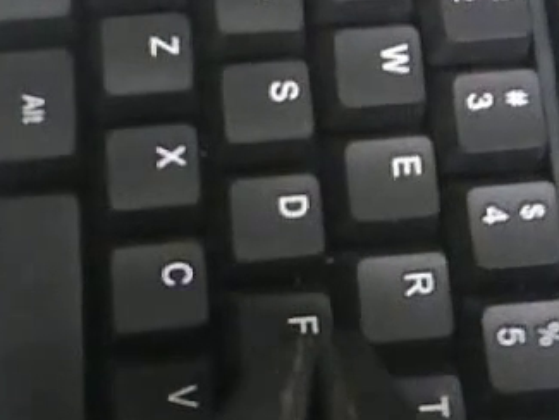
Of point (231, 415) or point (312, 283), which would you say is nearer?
point (231, 415)

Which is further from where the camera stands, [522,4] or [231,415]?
[522,4]

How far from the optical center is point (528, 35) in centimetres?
14.2

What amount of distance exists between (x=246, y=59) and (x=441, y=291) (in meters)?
0.05

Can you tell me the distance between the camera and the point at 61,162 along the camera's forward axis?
0.14 m

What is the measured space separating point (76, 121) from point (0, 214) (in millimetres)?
19

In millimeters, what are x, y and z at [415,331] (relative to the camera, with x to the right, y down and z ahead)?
(21, 19, 132)

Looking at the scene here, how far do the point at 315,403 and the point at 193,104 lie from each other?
6.0 centimetres

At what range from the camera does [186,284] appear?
0.436 feet

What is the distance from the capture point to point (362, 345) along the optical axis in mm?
109

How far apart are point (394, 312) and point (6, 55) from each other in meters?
0.08

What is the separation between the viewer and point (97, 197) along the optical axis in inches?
5.38

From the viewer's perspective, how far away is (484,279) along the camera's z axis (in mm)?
135

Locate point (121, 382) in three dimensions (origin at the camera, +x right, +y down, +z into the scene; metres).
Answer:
(-0.024, 0.026, 0.130)

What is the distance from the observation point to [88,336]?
133mm

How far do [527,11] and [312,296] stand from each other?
6.1 cm

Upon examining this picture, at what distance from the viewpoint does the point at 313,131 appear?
0.14 meters

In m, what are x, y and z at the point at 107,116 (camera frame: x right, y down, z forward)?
(-0.028, -0.015, 0.139)

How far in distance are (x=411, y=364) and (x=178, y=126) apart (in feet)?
0.17

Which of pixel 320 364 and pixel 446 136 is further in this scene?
pixel 446 136

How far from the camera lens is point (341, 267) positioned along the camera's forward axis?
135 millimetres
